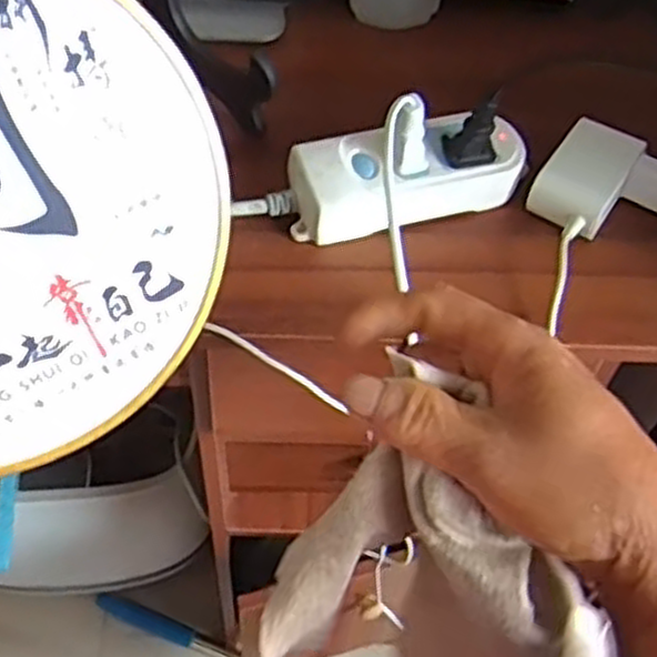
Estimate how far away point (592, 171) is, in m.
0.46
